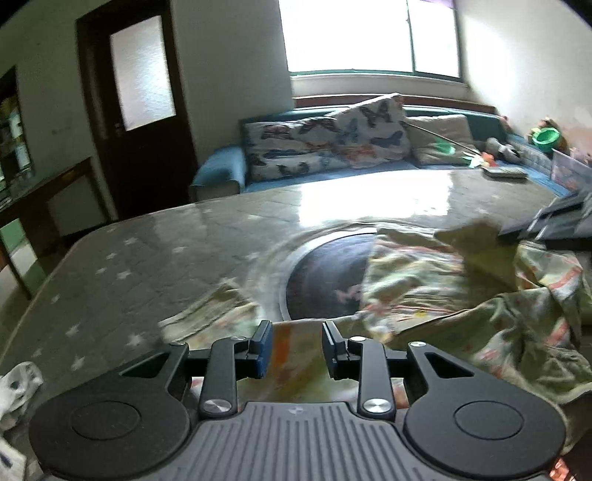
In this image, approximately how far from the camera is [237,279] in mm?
321

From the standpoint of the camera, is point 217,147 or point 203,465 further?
point 217,147

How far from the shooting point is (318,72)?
211.8 centimetres

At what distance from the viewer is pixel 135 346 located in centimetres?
24.2

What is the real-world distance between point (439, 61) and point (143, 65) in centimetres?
288.9

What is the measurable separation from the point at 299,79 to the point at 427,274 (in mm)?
2398

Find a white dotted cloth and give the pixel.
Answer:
[18, 384]

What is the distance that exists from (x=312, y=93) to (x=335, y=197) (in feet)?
7.00

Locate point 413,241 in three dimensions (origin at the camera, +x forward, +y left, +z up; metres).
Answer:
(0.347, -0.155, 0.026)

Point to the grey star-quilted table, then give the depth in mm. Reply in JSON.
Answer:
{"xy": [155, 259], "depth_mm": 381}

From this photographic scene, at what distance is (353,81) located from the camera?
2097 mm

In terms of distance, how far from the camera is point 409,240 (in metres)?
0.35

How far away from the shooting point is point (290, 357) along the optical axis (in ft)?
0.67

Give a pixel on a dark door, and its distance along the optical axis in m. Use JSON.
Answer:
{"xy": [137, 110], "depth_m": 1.792}

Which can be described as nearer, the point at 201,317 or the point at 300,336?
the point at 300,336

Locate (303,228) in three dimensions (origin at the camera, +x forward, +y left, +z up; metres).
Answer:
(0.402, -0.007, 0.047)

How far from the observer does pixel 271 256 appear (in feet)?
1.16

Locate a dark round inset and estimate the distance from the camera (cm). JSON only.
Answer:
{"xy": [326, 273], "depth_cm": 31.6}

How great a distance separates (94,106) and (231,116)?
45.68 inches

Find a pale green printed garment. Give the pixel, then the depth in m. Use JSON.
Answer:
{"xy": [436, 296], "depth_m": 0.260}

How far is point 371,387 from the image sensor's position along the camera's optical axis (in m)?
0.07

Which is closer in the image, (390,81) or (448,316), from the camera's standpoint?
(448,316)
